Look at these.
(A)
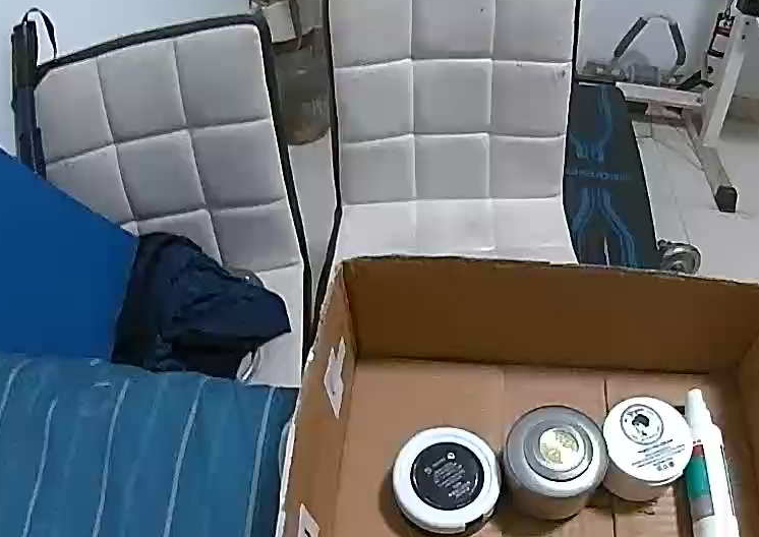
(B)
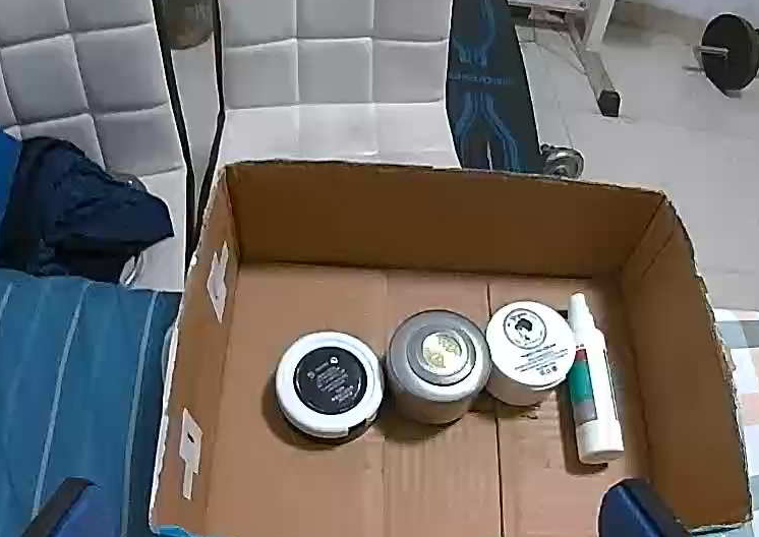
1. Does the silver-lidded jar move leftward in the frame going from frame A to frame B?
yes
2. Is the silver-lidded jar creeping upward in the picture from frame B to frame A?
no
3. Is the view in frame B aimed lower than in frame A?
yes
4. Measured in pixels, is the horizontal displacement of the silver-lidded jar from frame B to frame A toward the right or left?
right
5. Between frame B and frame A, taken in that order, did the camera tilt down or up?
up
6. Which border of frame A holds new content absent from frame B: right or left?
left
